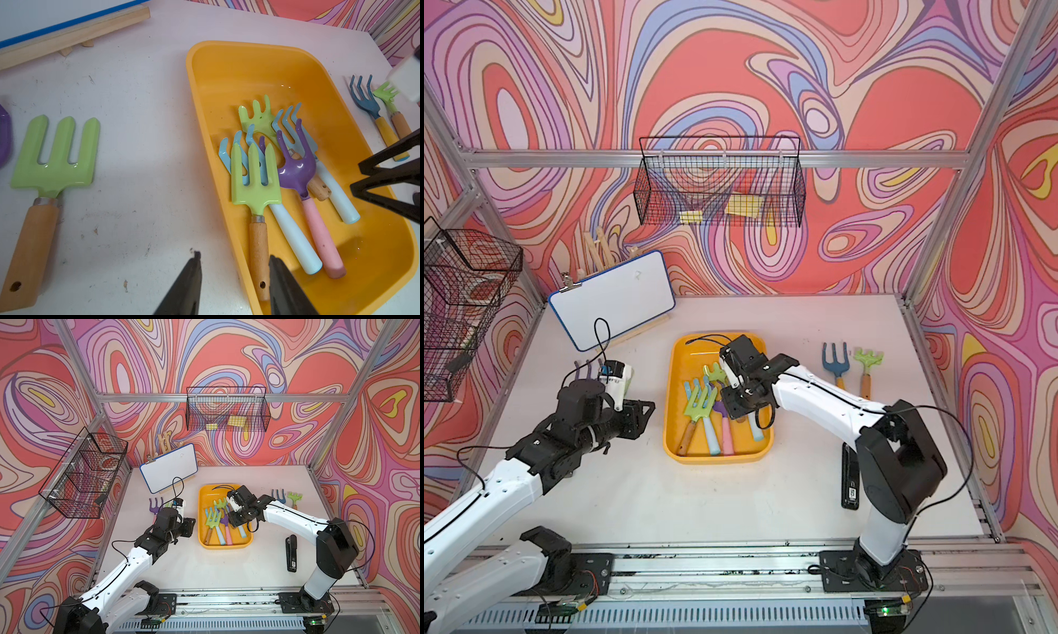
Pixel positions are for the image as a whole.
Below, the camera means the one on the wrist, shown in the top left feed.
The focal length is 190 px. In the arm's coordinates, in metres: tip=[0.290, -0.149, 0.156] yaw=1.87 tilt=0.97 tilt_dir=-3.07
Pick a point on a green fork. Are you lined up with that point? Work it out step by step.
Green fork: pixel (53, 161)
Spot straight below the gripper: (196, 265)
Gap right in the image ≈ -0.169 m
Gap up in the image ≈ 0.100 m
Image right, in the arm's axes = (cos(yaw), sin(yaw)) = (cos(1.87), sin(1.87)) = (-0.295, 0.956)
Image up, in the arm's axes = (-sin(yaw), cos(yaw)) = (-0.956, -0.295)
Move = gap right × image right + gap up × image up = -0.169 × (-0.295, 0.956) + 0.100 × (-0.956, -0.295) = (-0.046, -0.191) m
Target = tip + move = (0.290, -0.149) + (-0.046, -0.191) = (0.244, -0.340) m
Length of the move = √((-0.046)² + (-0.191)²) = 0.196 m
Lined up (within 0.02 m)? 0.196 ≥ 0.02, so no
